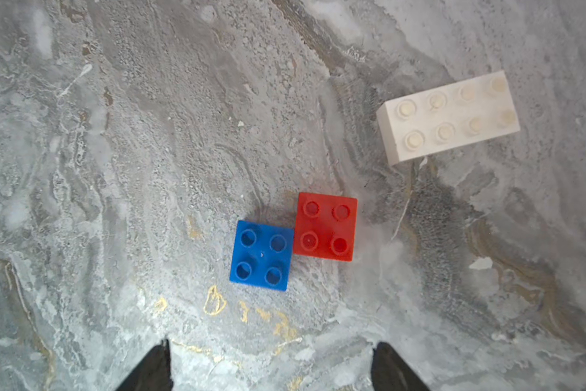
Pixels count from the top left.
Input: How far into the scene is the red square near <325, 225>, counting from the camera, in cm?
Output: The depth is 16.5 centimetres.
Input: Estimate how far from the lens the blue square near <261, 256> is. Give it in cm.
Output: Maybe 16.7 centimetres.
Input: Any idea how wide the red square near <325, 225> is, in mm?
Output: I'd say 32 millimetres.
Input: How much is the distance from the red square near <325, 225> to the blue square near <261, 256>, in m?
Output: Best guess: 0.038 metres.
